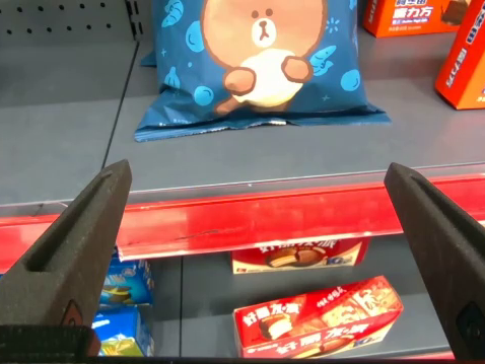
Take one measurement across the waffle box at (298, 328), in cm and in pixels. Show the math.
True size ≈ 25.6 cm
Opposite edges: (237, 342), (401, 305)
Size in the image = √((401 - 237)² + (342 - 305)²) = 168 px
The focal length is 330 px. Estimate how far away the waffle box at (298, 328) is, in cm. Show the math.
Depth = focal length × true size / size in the image = 330 × 25.6 / 168 = 50.3 cm
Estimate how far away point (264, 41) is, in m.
0.259
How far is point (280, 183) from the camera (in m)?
0.239
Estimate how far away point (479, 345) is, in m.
0.075
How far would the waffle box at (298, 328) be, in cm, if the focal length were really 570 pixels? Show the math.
Depth = focal length × true size / size in the image = 570 × 25.6 / 168 = 86.9 cm
